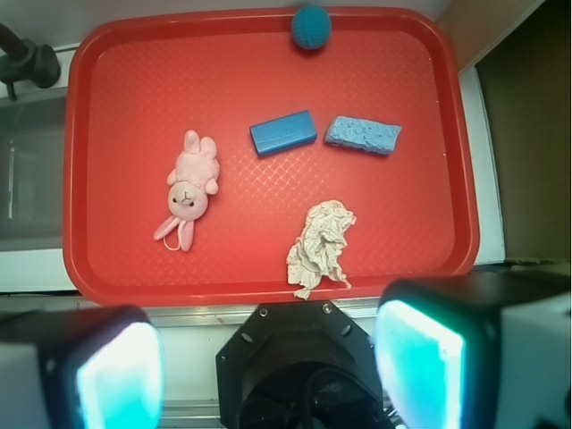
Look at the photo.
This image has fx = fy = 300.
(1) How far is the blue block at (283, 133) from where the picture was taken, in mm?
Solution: 292 mm
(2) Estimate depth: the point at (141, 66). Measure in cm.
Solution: 31.1 cm
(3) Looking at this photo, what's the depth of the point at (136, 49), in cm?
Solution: 31.3 cm
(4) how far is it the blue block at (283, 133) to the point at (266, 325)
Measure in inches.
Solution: 7.3 in
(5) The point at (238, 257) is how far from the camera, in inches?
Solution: 11.5 in
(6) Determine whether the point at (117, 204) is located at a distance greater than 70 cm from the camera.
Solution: no
